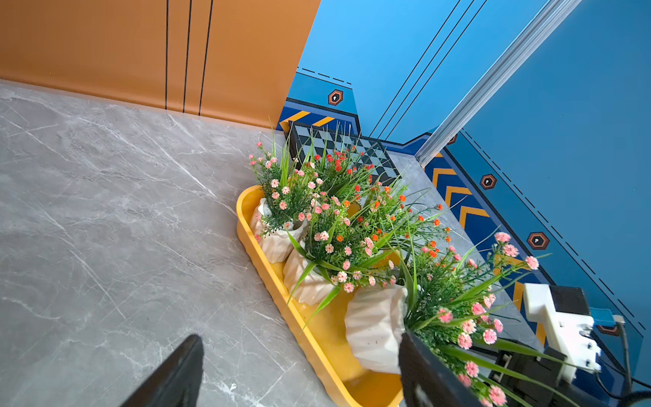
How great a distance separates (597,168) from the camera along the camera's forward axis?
0.648 metres

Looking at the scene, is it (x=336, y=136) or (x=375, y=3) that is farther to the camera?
(x=336, y=136)

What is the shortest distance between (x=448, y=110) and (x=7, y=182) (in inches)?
41.95

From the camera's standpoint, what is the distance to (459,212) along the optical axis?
904mm

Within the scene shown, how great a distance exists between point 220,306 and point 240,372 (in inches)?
3.37

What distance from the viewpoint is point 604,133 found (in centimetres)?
64.0

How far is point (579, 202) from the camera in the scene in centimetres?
66.8

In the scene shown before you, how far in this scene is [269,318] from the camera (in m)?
0.381

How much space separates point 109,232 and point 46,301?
101mm

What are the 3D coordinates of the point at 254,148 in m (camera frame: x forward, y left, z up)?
(0.587, 0.170, 0.121)

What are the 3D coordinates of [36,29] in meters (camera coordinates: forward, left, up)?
(0.388, 0.494, 0.278)

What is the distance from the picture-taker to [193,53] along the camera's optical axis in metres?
0.501

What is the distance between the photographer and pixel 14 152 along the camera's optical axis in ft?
1.116

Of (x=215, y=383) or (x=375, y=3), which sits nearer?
(x=215, y=383)

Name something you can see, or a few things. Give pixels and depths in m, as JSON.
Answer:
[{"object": "blue wall strip hexagon badges", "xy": [335, 98], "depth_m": 0.702}, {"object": "end pot", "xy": [373, 324], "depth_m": 0.317}]

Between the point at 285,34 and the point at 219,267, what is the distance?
1.521ft

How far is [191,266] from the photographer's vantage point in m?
0.369

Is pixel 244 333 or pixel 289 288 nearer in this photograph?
pixel 244 333
